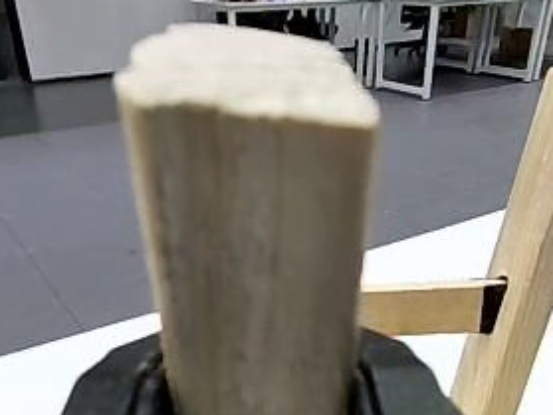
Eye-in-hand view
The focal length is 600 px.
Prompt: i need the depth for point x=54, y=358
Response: Depth: 43.2 centimeters.

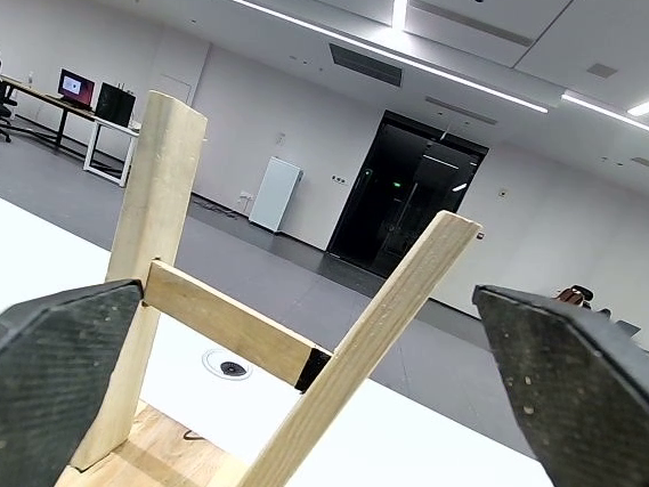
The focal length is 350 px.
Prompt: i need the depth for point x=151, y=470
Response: Depth: 23.2 centimeters.

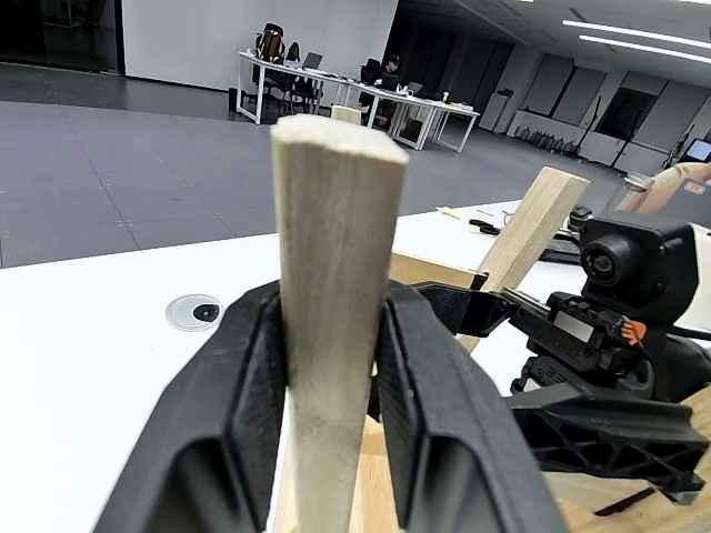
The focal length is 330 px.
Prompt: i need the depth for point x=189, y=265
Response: Depth: 41.7 centimeters.

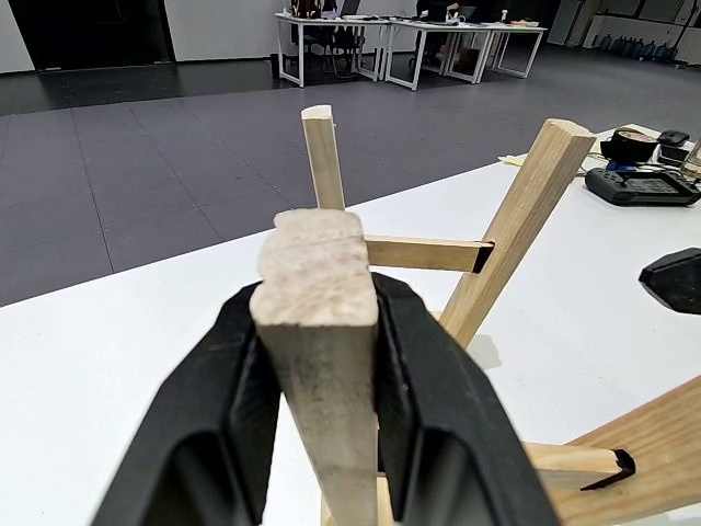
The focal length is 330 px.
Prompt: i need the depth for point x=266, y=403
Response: Depth: 6.9 centimeters.

